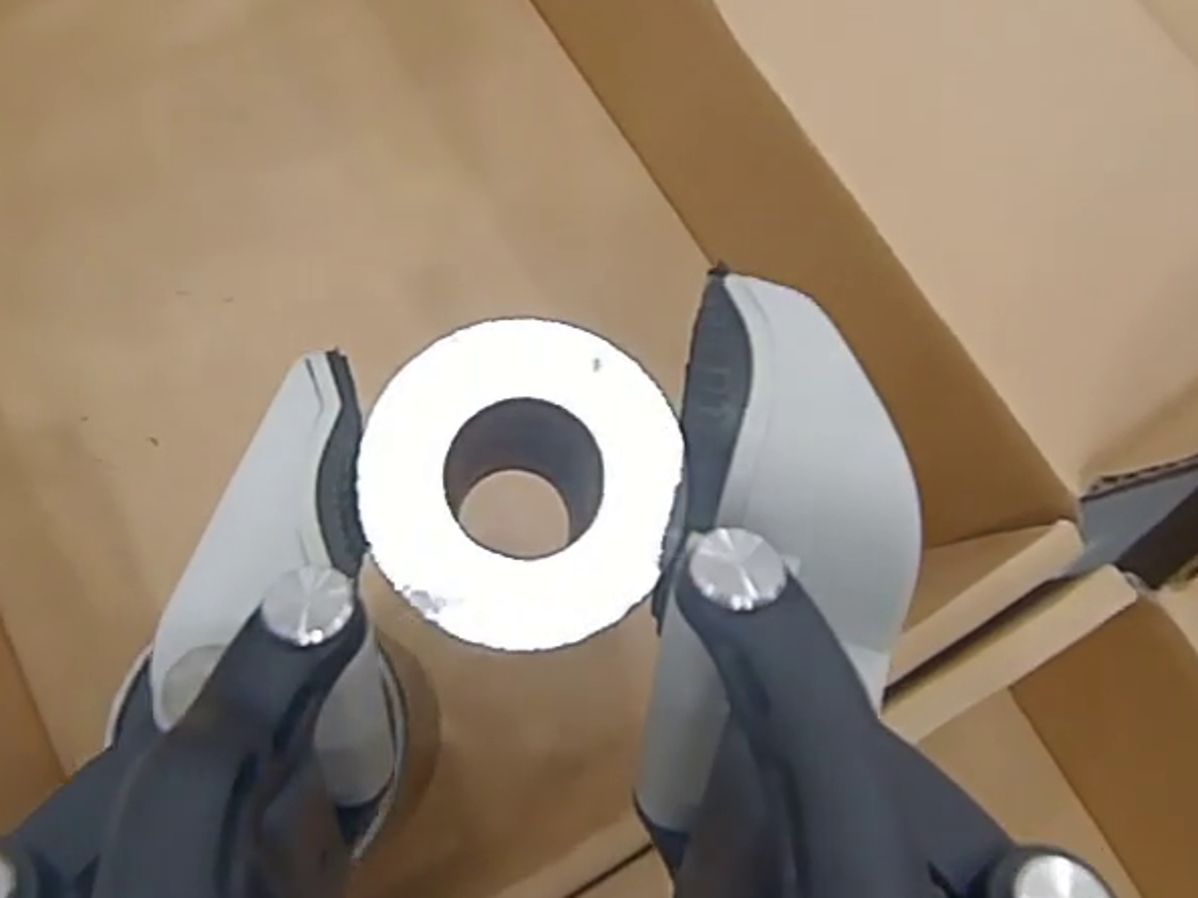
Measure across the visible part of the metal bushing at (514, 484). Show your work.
Physical size ~ 4.0 cm
Edges: (479, 646), (551, 320)
Size in the image = sqrt((551 - 479)**2 + (646 - 320)**2) = 334 px
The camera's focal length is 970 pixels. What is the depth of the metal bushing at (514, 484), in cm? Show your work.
Depth = focal length * physical size / size in the image = 970 * 4.0 / 334 = 11.6 cm
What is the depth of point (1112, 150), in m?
0.243
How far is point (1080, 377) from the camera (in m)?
0.189
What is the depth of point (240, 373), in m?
0.249
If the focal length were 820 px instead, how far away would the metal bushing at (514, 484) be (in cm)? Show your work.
Depth = focal length * physical size / size in the image = 820 * 4.0 / 334 = 9.8 cm
